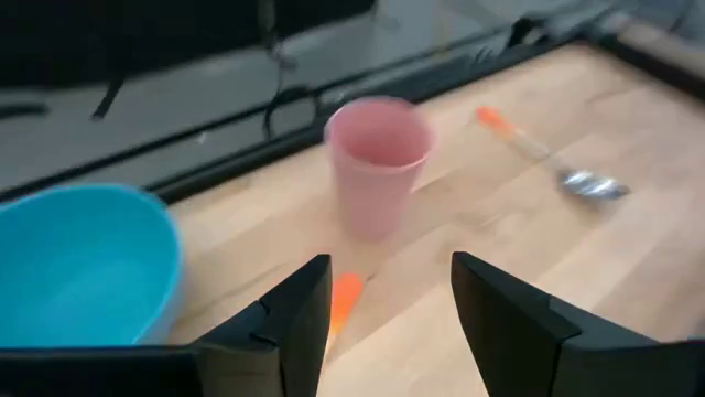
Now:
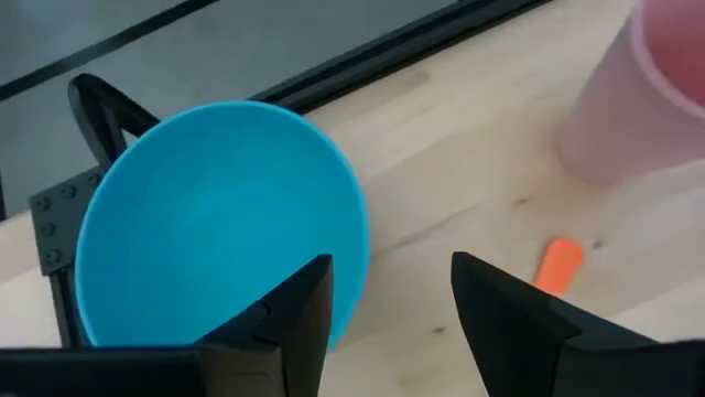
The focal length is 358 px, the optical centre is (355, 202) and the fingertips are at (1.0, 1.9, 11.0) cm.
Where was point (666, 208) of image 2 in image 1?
[410, 250]
